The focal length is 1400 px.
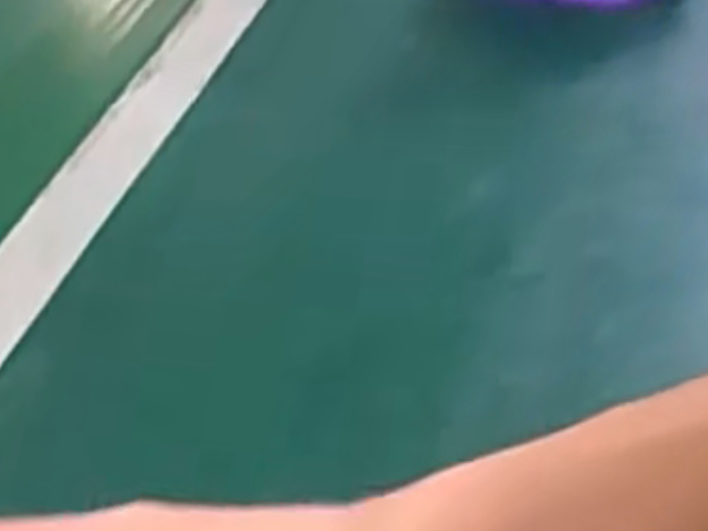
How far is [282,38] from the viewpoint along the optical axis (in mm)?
729

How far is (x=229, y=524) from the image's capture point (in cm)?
27.5

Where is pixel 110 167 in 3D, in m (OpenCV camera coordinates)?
(-0.111, -0.045, 0.641)

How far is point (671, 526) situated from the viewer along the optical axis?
0.315 metres

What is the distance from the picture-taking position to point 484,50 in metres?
0.690

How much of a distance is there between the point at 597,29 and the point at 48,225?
0.283m

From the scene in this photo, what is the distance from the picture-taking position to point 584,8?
0.696 meters

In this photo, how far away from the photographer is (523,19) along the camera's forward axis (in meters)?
0.704

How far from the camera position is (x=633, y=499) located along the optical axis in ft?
1.022

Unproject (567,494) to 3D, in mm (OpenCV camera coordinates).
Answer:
(47, 51, 307)

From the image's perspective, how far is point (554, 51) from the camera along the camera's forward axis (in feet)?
2.239

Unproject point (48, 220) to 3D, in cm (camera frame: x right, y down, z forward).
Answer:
(-13.0, -1.9, 59.7)

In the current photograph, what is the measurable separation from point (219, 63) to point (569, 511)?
470 mm

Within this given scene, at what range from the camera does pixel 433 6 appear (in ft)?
2.339

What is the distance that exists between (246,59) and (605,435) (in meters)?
0.439
